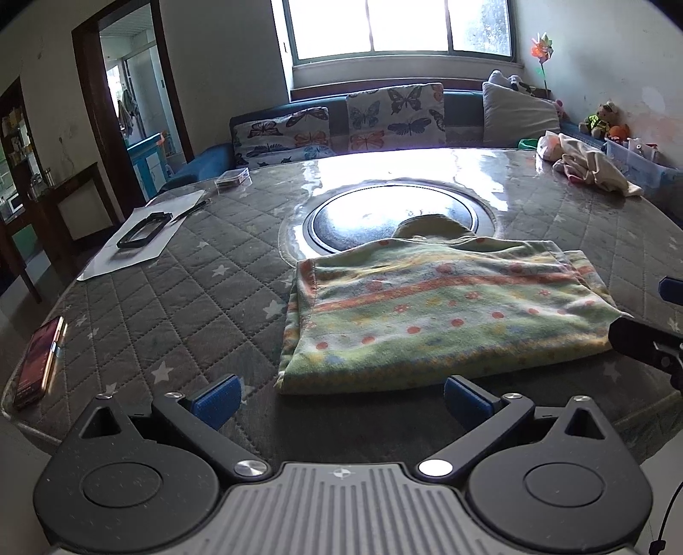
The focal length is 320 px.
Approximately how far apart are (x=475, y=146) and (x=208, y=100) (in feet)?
5.957

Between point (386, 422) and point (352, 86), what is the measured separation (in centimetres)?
234.7

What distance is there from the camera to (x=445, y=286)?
0.862 ft

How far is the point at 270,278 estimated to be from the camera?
0.348m

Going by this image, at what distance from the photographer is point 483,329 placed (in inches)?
8.80

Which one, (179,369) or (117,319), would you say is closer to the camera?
(179,369)

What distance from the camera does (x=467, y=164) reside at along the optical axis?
22.76 inches

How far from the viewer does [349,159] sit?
2.181ft

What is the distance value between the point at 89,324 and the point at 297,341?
325 millimetres

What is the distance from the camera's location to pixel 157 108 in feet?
9.858

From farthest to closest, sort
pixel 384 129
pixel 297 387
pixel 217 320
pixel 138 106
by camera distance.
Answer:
pixel 138 106
pixel 384 129
pixel 217 320
pixel 297 387

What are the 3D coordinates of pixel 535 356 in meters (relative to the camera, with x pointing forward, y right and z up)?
(0.204, 0.143, -0.042)

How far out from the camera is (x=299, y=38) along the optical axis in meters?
2.018

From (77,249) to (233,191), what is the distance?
9.750 feet

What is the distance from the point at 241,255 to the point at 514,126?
2002mm

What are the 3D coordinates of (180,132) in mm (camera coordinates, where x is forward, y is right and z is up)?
(1839, -1181, 1219)

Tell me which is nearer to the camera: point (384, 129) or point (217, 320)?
point (217, 320)

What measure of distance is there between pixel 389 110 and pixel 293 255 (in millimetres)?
1703

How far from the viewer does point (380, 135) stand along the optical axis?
5.615 feet

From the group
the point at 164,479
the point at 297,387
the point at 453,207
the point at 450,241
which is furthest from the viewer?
the point at 453,207

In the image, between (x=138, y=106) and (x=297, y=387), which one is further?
(x=138, y=106)

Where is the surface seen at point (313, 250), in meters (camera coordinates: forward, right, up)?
(0.385, -0.038, 0.061)

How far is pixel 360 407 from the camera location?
0.216 metres
